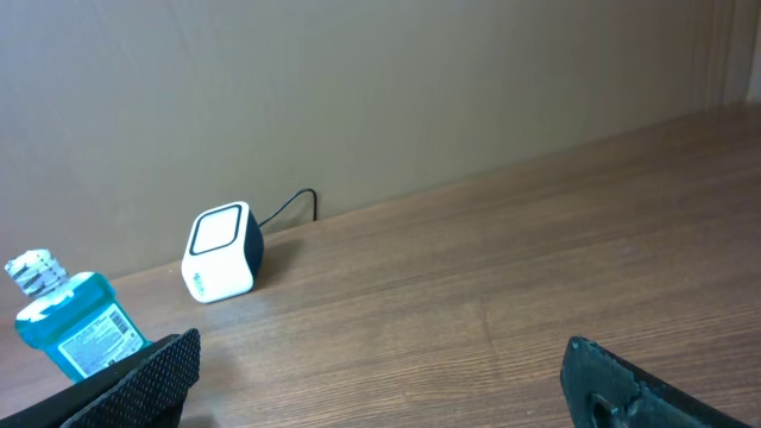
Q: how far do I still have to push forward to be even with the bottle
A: roughly 7.8in
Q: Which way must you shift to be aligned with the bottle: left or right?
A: left
